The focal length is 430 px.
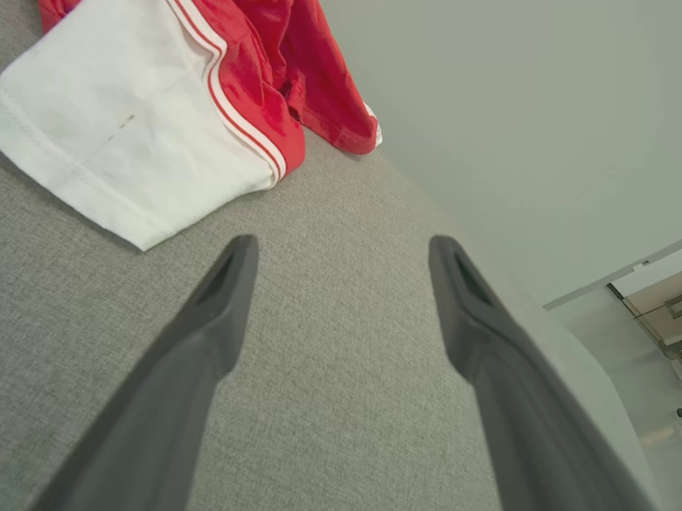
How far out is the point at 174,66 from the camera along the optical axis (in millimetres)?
198

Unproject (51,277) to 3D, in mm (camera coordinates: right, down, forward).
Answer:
(-112, 9, 161)

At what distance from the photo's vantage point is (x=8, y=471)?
0.136 metres

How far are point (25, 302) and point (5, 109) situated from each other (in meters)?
0.076

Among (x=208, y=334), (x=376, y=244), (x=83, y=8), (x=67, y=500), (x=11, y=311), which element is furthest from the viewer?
(x=376, y=244)

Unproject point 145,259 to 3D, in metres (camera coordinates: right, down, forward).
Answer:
(-0.087, 0.002, 0.190)

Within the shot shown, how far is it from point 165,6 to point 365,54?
20.96 inches

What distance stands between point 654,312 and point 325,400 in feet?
12.580

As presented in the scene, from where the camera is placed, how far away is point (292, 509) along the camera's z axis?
0.641 feet

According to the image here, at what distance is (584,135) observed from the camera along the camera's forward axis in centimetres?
72.6

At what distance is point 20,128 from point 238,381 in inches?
5.49

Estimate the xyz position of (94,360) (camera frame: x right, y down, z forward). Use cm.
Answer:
(-9.4, 4.0, 16.2)

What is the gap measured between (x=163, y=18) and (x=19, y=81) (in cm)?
7.3

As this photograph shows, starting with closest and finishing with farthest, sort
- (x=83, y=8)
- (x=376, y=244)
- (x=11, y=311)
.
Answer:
(x=11, y=311) < (x=83, y=8) < (x=376, y=244)

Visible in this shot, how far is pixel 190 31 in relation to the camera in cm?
20.8

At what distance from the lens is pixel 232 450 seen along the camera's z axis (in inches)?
7.32

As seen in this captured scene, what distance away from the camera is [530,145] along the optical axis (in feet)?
2.448

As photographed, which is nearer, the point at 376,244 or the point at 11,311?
the point at 11,311

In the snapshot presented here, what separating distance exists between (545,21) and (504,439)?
2.367ft

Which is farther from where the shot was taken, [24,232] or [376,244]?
[376,244]

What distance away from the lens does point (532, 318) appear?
0.541 meters

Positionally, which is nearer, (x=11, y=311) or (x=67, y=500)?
(x=67, y=500)

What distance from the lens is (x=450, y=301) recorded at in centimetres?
8.8
